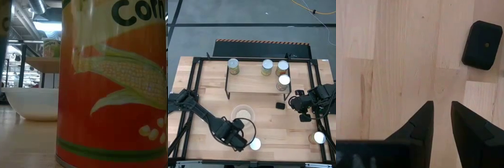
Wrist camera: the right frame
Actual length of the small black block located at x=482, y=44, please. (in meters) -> ~0.063 meters.
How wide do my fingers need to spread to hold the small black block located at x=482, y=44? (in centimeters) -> ~4.3 centimeters.
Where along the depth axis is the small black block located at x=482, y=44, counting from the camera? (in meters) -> ~0.207 meters.
